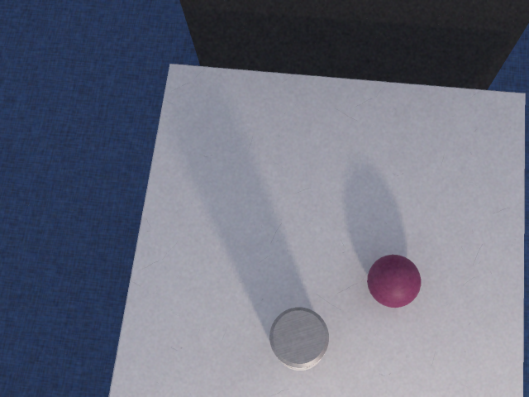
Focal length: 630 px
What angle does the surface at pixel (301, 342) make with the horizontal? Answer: 0°
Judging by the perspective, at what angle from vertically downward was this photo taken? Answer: 17°
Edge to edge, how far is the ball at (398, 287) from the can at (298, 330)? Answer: 3.0 inches
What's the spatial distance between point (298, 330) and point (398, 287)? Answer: 5.7 inches
